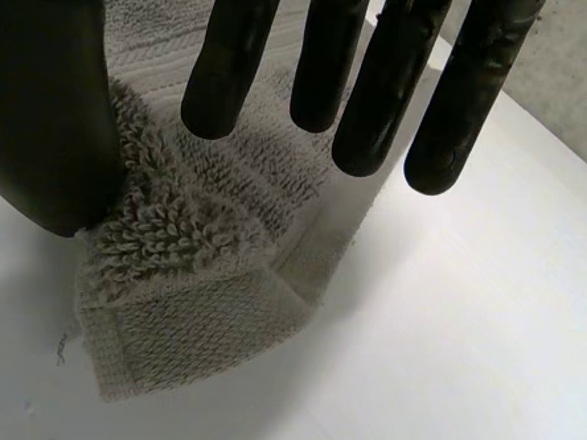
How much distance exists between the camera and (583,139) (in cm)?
56.2

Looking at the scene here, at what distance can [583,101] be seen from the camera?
1.812 ft

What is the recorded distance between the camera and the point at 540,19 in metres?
0.55

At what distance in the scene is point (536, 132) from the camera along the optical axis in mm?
520

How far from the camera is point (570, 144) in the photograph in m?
0.57
